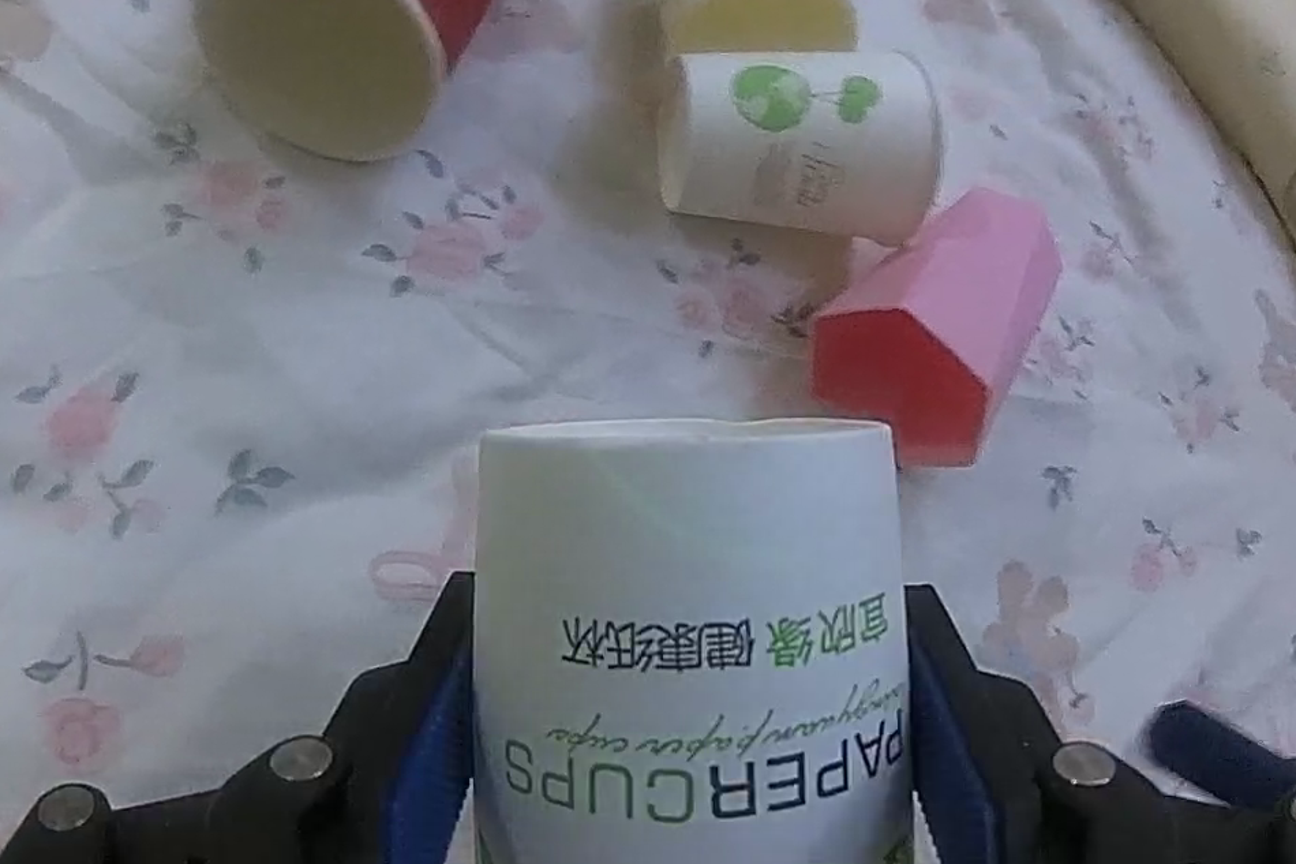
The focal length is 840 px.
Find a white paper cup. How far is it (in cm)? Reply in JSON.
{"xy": [686, 741], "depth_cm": 7.8}
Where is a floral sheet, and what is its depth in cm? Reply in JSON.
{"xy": [168, 332], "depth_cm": 20.6}
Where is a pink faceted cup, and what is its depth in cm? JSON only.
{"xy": [939, 318], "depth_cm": 23.9}
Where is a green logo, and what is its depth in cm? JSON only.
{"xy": [772, 98], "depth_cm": 24.3}
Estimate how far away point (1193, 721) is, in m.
0.18
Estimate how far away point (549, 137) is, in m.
0.27
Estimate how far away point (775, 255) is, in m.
0.29
